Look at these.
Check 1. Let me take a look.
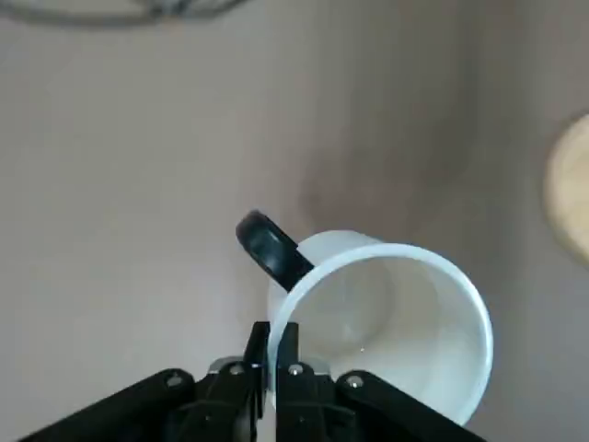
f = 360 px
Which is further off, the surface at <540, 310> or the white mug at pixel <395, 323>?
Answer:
the surface at <540, 310>
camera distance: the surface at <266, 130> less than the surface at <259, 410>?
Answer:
no
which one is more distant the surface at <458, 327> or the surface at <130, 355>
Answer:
the surface at <130, 355>
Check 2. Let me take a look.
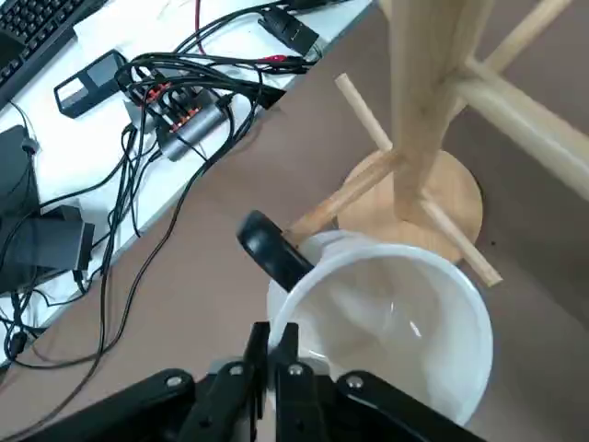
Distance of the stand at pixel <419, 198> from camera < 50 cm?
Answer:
yes
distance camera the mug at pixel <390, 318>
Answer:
approx. 22.1 cm
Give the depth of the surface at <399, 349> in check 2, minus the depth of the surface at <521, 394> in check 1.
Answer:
-10.6 cm
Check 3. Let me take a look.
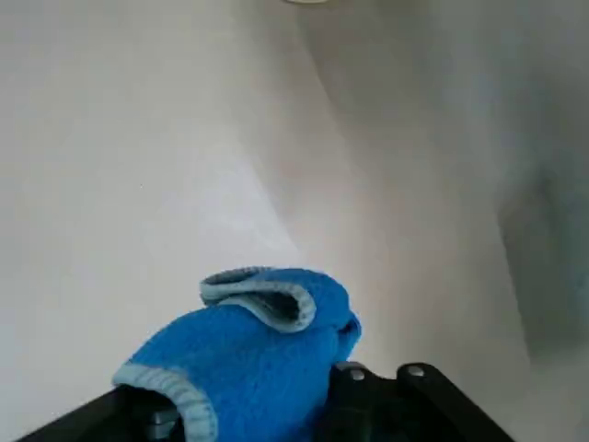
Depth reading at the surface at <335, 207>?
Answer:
approx. 37.9 cm
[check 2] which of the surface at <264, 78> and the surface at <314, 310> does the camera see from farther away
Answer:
the surface at <264, 78>
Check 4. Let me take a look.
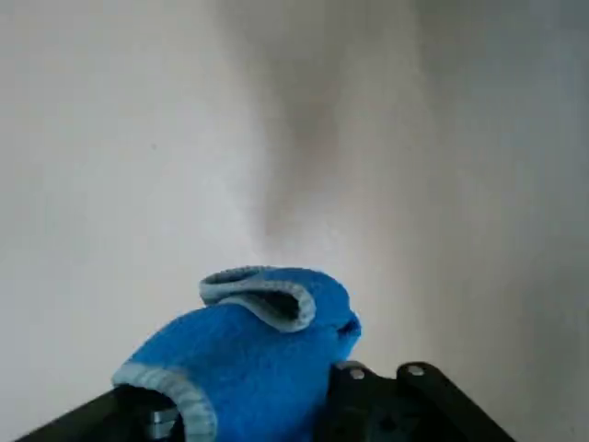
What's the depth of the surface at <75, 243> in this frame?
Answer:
approx. 30.4 cm
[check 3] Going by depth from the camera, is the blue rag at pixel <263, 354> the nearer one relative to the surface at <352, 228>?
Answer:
yes
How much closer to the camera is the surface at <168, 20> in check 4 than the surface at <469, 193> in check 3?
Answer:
13.6 cm
